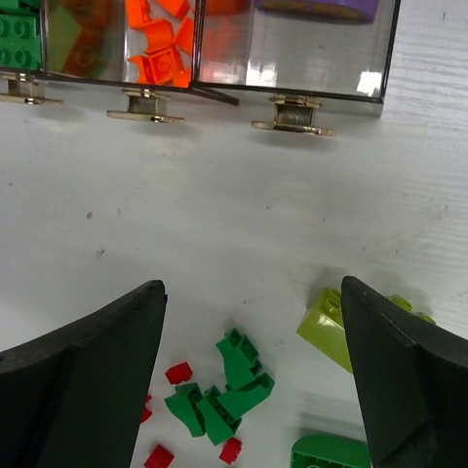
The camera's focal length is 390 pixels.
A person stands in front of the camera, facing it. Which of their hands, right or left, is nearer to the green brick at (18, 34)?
Right

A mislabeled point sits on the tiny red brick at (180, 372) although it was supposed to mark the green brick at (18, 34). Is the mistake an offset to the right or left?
Right

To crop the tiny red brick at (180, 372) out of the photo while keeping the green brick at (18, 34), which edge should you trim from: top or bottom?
Bottom

